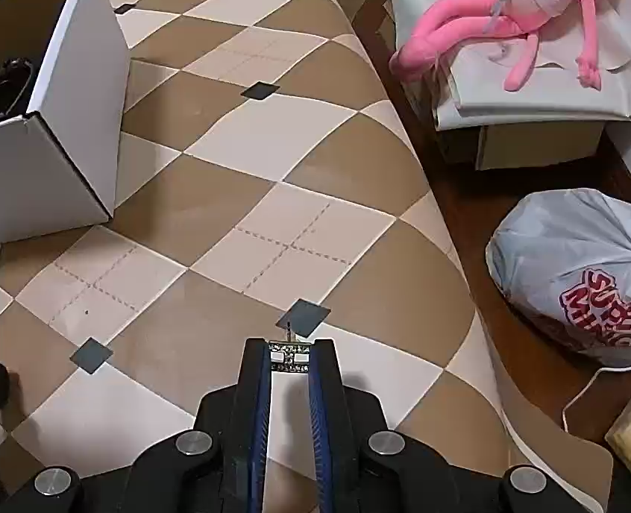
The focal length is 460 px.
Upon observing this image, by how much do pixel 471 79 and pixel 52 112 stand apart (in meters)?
0.54

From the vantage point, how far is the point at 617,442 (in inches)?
18.17

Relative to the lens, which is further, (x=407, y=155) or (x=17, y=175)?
(x=407, y=155)

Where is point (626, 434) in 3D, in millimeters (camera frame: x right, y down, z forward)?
(395, 228, 453)

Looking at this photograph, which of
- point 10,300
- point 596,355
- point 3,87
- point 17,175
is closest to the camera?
point 17,175

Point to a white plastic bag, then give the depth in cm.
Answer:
(586, 280), 46.1 cm

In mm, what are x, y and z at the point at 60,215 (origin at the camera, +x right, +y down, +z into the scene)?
(-107, -17, 172)

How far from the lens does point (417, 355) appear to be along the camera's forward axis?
146 millimetres

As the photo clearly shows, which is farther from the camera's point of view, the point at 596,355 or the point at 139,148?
the point at 596,355

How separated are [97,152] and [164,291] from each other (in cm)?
6.6

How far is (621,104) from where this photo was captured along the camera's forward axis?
1.753ft

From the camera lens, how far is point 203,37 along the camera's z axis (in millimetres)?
239

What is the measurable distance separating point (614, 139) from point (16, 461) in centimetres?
83.2

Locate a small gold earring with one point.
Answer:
(289, 353)

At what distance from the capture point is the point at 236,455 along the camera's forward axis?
76 mm

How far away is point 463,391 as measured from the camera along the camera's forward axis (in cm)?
14.0

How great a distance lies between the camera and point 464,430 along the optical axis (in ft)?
0.44

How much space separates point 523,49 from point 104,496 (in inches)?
28.12

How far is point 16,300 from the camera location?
0.555ft
